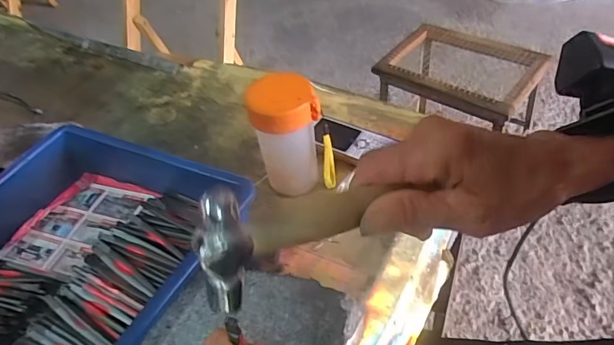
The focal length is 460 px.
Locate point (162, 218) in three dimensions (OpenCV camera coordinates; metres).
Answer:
(-0.152, 0.049, 0.487)

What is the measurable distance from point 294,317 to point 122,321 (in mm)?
160

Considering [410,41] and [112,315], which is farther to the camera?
[410,41]

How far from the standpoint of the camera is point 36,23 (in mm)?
2116

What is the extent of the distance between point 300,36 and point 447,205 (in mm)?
1724

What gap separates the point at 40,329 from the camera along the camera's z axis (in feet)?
1.347

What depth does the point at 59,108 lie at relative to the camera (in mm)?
712

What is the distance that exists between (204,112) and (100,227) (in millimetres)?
223

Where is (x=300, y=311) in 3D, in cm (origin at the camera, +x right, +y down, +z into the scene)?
(-0.6, 11.4, 37.9)

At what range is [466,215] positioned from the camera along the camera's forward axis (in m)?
0.221

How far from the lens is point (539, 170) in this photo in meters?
0.223

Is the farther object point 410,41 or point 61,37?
point 410,41

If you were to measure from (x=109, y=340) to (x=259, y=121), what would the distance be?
240 mm

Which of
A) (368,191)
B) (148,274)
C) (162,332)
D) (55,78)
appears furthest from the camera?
(55,78)

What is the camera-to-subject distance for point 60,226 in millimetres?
538

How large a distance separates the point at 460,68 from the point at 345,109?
45.32 inches

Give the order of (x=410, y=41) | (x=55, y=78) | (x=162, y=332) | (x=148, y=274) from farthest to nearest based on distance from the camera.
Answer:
(x=410, y=41), (x=55, y=78), (x=148, y=274), (x=162, y=332)

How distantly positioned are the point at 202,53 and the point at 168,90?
5.107 ft

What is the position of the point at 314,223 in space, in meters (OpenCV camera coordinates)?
(0.004, 0.025, 0.224)

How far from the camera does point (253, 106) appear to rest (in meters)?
0.453

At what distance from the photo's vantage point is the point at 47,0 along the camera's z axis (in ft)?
7.111

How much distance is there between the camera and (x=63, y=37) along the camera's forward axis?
33.57 inches
